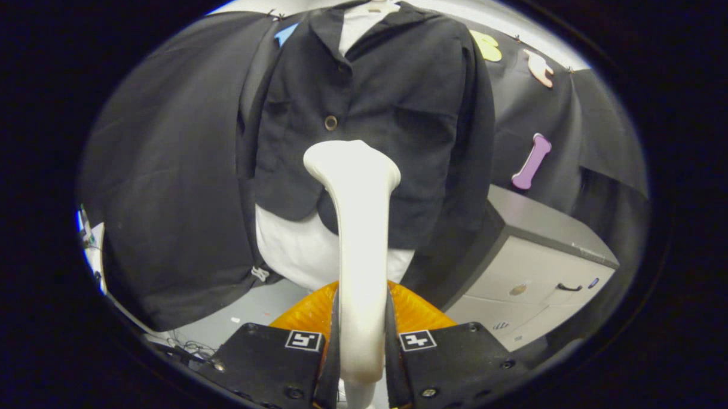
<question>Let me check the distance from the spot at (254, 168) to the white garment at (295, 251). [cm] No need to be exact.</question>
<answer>23 centimeters</answer>
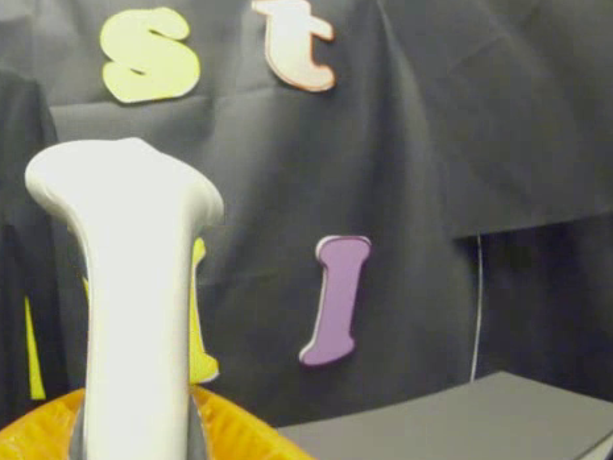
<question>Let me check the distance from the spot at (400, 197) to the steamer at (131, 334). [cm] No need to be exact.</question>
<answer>84 centimeters</answer>
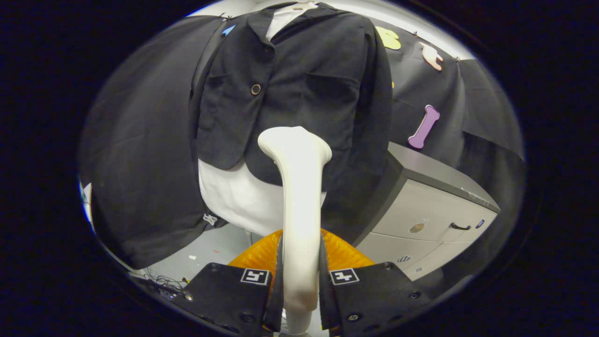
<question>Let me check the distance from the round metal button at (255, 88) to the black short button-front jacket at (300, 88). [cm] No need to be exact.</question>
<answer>9 centimeters</answer>
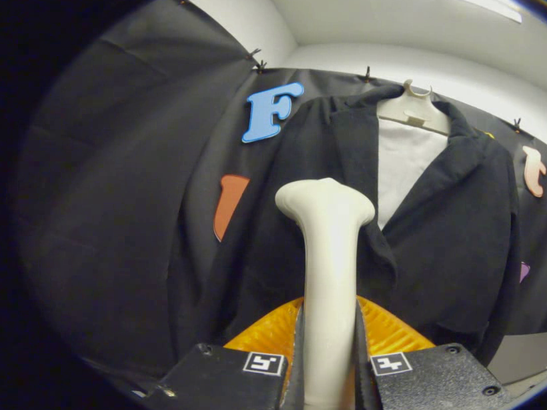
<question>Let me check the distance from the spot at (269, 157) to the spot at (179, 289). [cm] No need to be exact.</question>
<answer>83 centimeters</answer>
